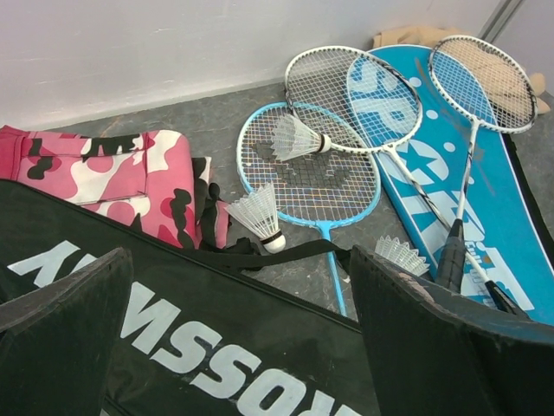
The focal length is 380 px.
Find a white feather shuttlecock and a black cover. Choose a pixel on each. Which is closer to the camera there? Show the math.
White feather shuttlecock: at (398, 249), depth ≈ 41.0 cm
Black cover: at (219, 335), depth ≈ 34.9 cm
Comparison: 34.9 < 41.0
Closer: black cover
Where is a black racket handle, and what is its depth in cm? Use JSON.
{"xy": [451, 263], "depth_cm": 40.5}
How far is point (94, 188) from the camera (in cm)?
42.0
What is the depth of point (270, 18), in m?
0.571
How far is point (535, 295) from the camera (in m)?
0.442
